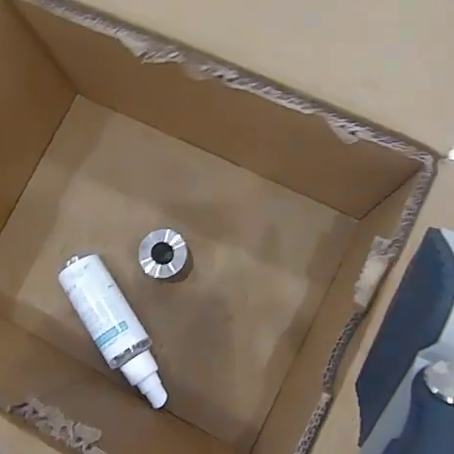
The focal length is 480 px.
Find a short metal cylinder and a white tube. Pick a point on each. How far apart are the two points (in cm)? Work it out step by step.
Short metal cylinder: pixel (165, 256), depth ≈ 39.5 cm
White tube: pixel (91, 289), depth ≈ 39.0 cm
Offset across the image ≈ 6.5 cm
Depth offset = 39.5 - 39.0 = 0.5 cm
Distance = √(offset across the image² + depth offset²) = √(6.5² + 0.5²) = 6.5 cm
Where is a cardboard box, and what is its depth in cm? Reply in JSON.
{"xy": [239, 52], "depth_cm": 29.0}
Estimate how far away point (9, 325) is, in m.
0.419
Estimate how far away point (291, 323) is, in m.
0.406
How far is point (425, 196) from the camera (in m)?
0.259
